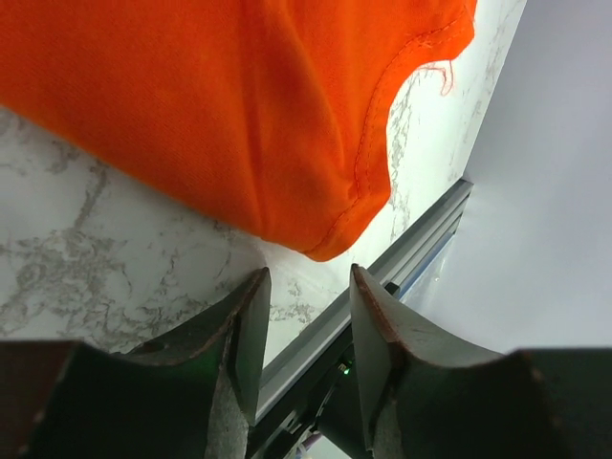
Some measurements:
(1) The orange cloth located at (245, 107), left or right of the fingertips, and how much in cm? Format: JSON Positive means right.
Solution: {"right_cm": -1.6}
(2) What advance is still needed to bring the fingertips level with the orange cloth located at (245, 107) in cm? Format: JSON
Solution: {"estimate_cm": 0.7}
